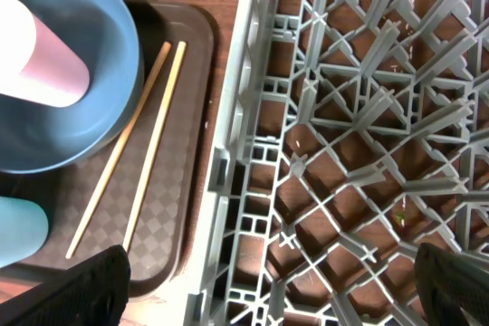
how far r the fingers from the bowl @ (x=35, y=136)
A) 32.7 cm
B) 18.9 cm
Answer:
A
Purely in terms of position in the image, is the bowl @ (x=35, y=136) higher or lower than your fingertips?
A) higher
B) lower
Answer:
A
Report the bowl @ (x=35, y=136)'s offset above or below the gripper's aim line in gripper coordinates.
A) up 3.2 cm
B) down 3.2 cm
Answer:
B
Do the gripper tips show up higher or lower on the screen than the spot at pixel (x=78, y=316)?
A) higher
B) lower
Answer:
A
